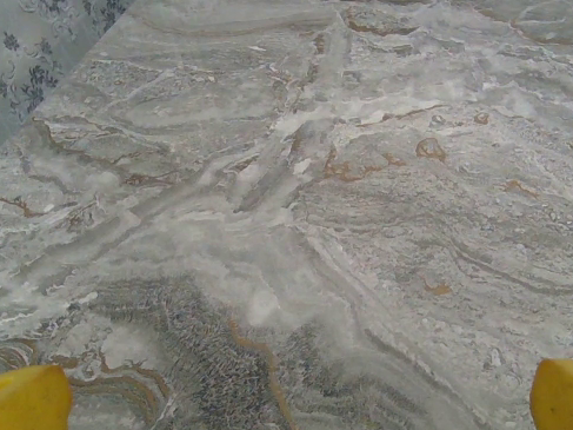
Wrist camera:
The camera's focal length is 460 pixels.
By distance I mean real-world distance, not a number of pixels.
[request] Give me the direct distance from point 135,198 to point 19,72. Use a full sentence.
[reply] The real-world distance between point 135,198 and point 19,72 is approximately 19.1 centimeters.
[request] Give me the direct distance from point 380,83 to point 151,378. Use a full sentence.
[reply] The real-world distance between point 380,83 and point 151,378 is approximately 18.8 centimeters.
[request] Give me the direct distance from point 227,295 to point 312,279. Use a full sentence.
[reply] The real-world distance between point 227,295 and point 312,279 is approximately 3.4 centimeters.
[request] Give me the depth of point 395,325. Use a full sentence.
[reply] The estimated depth of point 395,325 from the camera is 16.4 centimeters.
